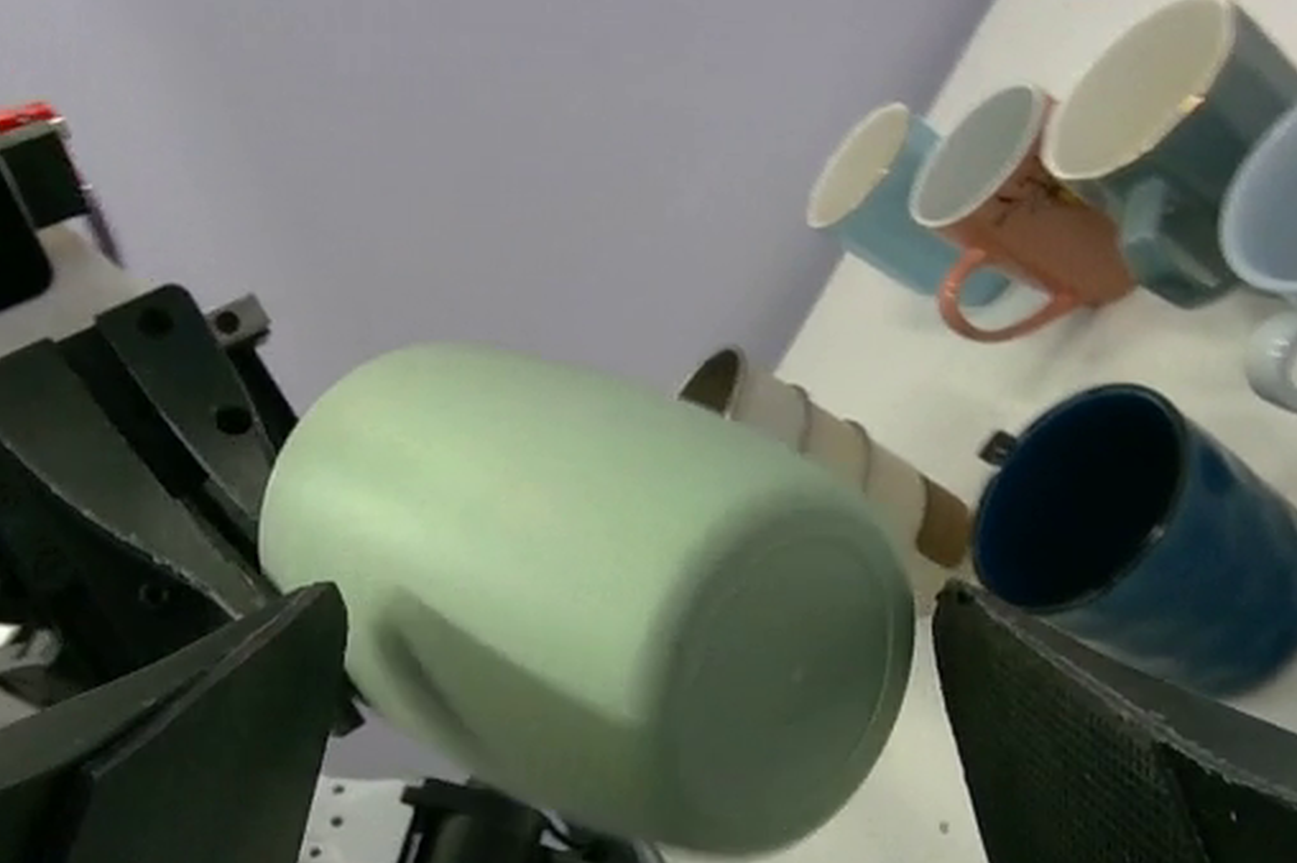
gripper aperture needed for the pale green cup at (626,606)? In metres, please. No need to be exact. Format: JSON -> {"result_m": 0.06}
What's your best estimate of how long the pale green cup at (626,606) is? In metres, please. No need to be exact. Format: JSON -> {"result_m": 0.11}
Of the pale green cup at (626,606) and the dark blue cup at (1124,529), which has the smaller depth? Format: JSON -> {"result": "pale green cup"}
